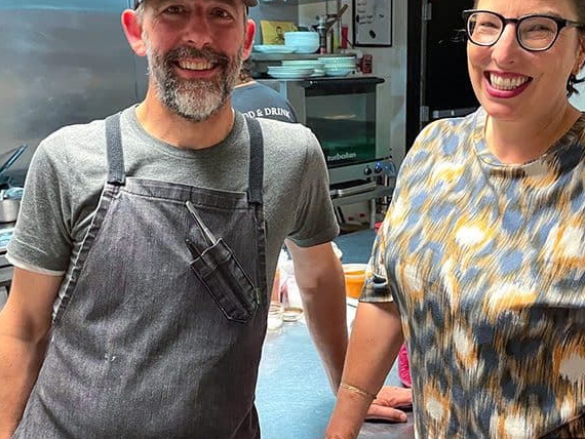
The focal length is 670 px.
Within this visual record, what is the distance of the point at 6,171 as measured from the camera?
2.95 meters

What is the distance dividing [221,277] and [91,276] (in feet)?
0.60

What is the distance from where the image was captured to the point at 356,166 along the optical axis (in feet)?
11.6

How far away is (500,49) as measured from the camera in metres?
0.91

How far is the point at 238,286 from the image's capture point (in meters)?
1.00

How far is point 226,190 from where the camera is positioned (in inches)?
40.2

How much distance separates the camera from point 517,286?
88 centimetres

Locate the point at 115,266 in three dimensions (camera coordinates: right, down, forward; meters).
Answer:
(-0.25, 0.07, 0.97)

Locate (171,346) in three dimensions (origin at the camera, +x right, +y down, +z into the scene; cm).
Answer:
(-17, 18, 96)

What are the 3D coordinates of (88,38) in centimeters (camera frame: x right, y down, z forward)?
(-92, -82, 312)

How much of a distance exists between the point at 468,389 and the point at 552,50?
0.49 m

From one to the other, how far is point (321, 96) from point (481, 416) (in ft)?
8.42

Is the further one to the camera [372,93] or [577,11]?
[372,93]

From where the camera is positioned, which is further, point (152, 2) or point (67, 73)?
point (67, 73)

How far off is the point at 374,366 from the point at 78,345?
0.48 metres

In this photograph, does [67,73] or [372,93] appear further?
[372,93]

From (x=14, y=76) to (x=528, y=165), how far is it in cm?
255

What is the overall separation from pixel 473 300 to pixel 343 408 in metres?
0.34

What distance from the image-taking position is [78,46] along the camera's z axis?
3.09m

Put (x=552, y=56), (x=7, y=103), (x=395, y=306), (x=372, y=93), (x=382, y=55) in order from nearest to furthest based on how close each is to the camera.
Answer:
(x=552, y=56), (x=395, y=306), (x=7, y=103), (x=372, y=93), (x=382, y=55)

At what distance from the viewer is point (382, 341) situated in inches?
45.0

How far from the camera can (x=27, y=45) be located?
2.95 m

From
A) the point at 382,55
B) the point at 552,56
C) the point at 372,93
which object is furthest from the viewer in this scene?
the point at 382,55
